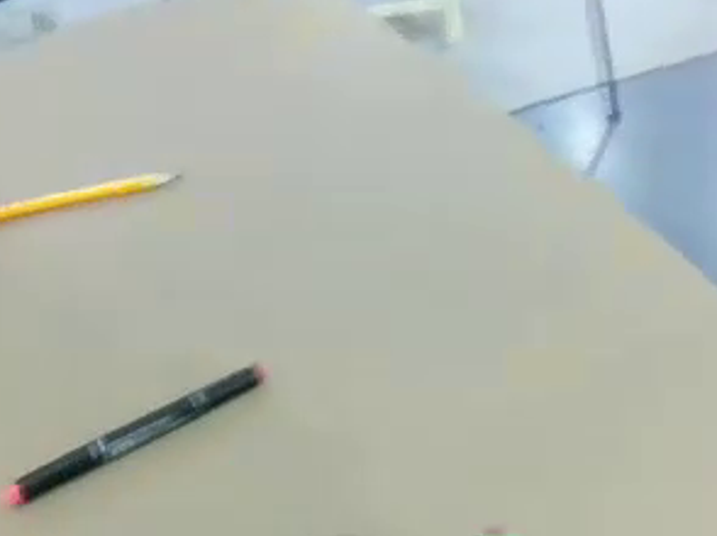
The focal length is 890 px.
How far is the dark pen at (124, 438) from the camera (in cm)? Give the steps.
Real size: about 13.4 cm
Opposite edges: (6, 498), (261, 371)
Apparent size = sqrt((261 - 6)^2 + (498 - 371)^2) = 285 px
Distance = focal length * real size / apparent size = 890 * 13.4 / 285 = 41.8 cm
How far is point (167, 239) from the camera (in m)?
0.514
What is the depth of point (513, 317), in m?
0.439
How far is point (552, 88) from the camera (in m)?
2.341
